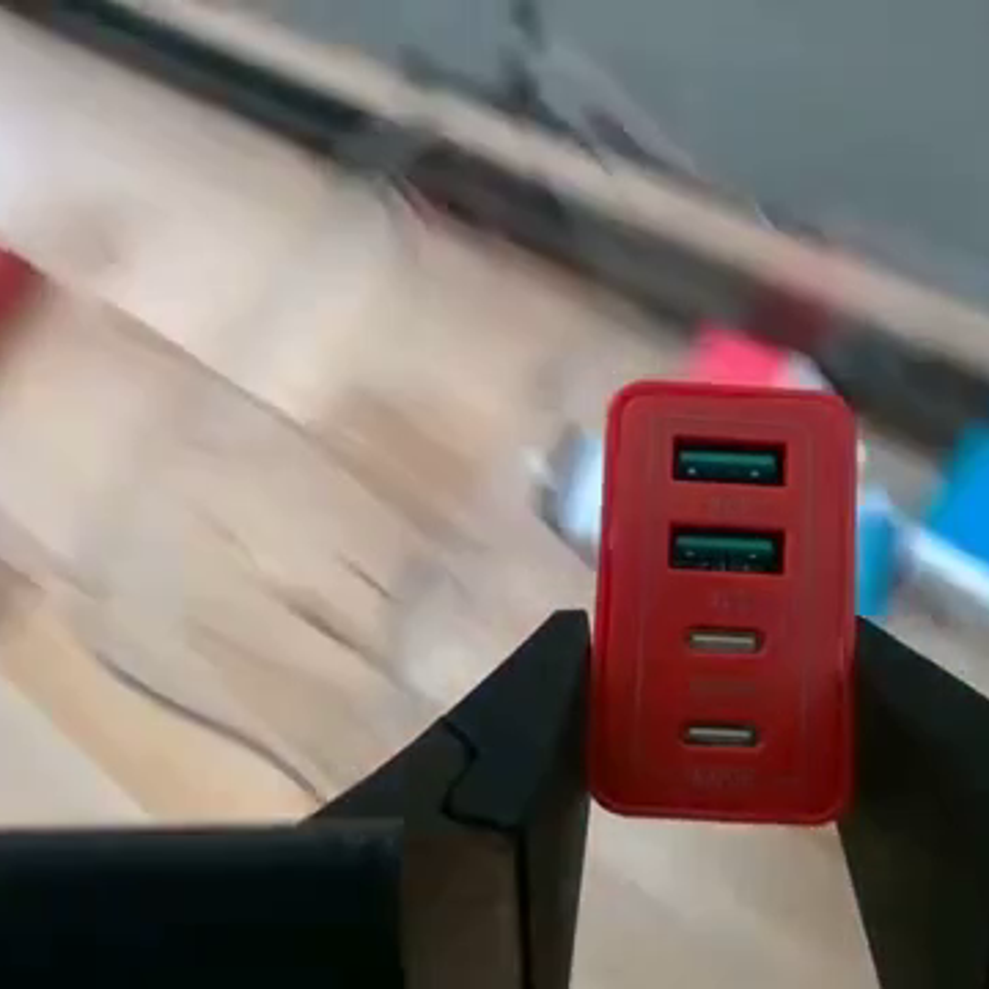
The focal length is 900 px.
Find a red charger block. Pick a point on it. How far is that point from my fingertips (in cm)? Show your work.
Where the fingertips would meet: pixel (709, 653), depth ~ 10.9 cm
Red charger block: pixel (729, 592), depth ~ 9.2 cm
Forward = object depth - fingertip depth = 9.2 - 10.9 = -1.7 cm
Right of the fingertips ~ 0.0 cm
Down from the fingertips ~ -0.9 cm
Distance = sqrt(forward**2 + right**2 + down**2) = sqrt((-1.7)**2 + 0.0**2 + (-0.9)**2) = 1.9 cm
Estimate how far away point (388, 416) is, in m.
0.316
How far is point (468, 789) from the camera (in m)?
0.063
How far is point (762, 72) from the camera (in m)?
0.319
